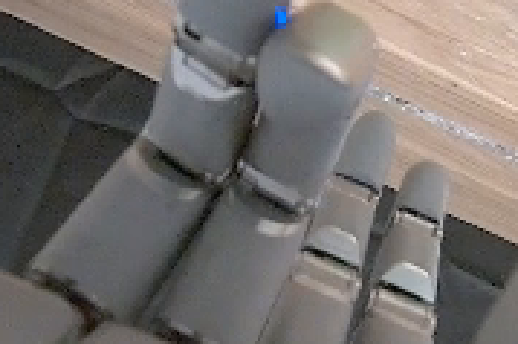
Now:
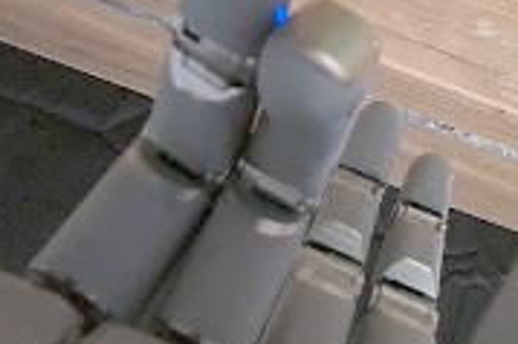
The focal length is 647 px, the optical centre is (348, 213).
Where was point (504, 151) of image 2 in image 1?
[457, 130]
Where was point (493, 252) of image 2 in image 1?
[449, 241]
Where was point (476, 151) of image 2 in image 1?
[430, 131]
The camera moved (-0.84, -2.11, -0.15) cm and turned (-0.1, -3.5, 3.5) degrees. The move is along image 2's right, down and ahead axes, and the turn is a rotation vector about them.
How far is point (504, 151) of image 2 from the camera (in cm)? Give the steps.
Same point in image 1: (457, 130)
Lens distortion: small, but non-square pixels can throw off triangulation
Estimated depth ≈ 46.7 cm
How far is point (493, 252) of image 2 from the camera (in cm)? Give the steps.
Same point in image 1: (449, 241)
Lens distortion: small
With the camera's turn undone = (449, 241) rotated by (0.1, 3.5, -3.5) degrees = (491, 233)
Parallax in y = 233 - 252 = -19 px
Pixels from centre = 233 - 213 = 20 px
Depth = (focal length · move down - pixels from centre · move ahead) / parallax = (647 · (-2.11) - 20 · (-0.15)) / (-19) = (-1365.17 - (-3)) / (-19) = -1362.17 / (-19) = 71.7 cm
